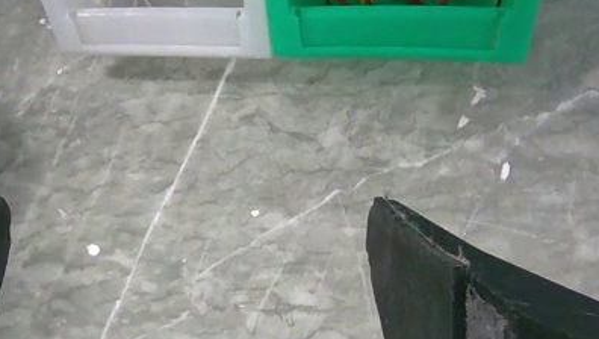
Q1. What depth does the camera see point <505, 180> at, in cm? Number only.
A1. 34.5

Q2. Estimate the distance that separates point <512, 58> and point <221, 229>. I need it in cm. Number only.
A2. 17.1

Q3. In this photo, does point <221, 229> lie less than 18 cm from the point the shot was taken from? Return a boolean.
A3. False

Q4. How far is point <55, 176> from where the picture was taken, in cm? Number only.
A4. 38.0

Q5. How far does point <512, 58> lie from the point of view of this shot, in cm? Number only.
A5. 31.9

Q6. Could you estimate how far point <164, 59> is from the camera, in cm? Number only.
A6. 37.6

